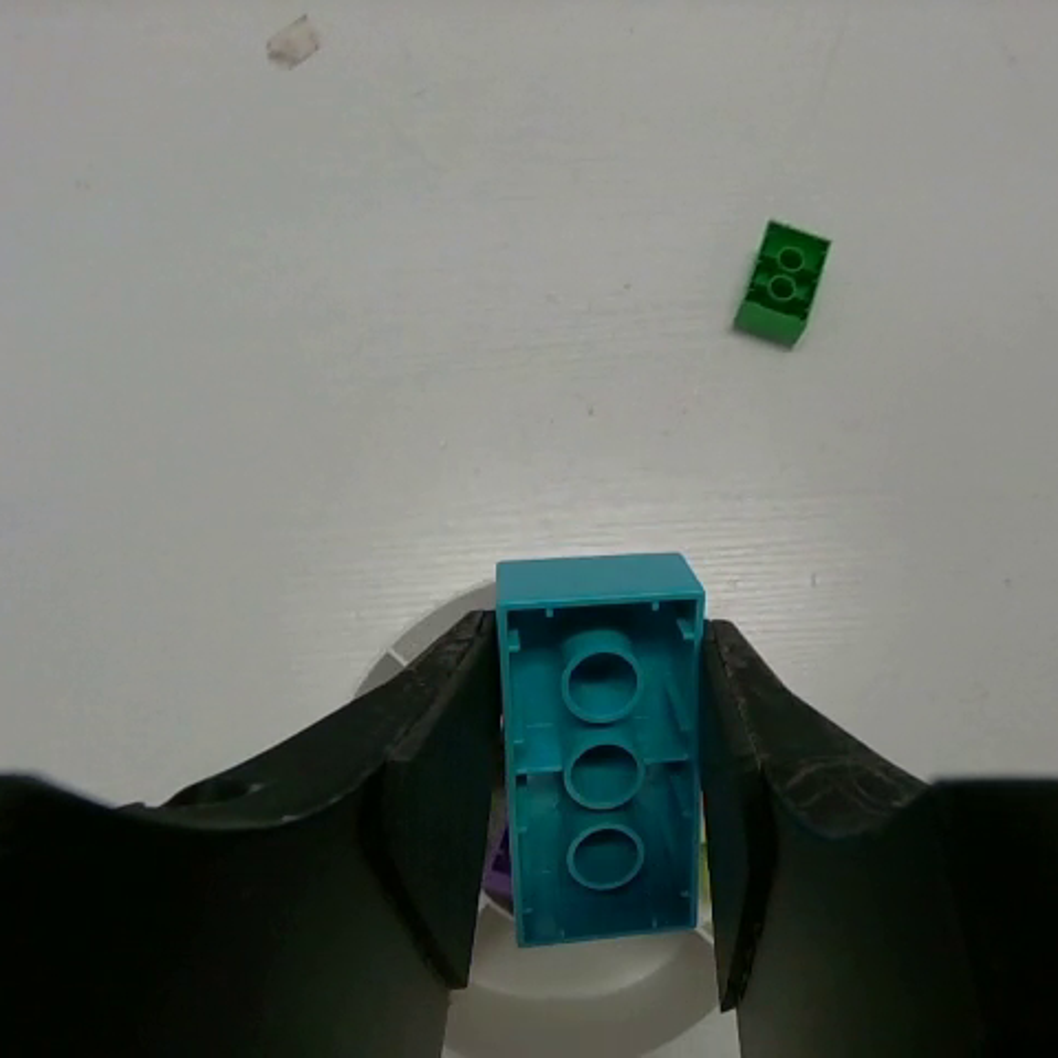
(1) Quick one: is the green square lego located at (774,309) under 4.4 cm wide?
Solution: Yes
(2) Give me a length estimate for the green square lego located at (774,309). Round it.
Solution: Approximately 5 cm
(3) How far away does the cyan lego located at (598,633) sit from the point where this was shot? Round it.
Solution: Approximately 14 cm
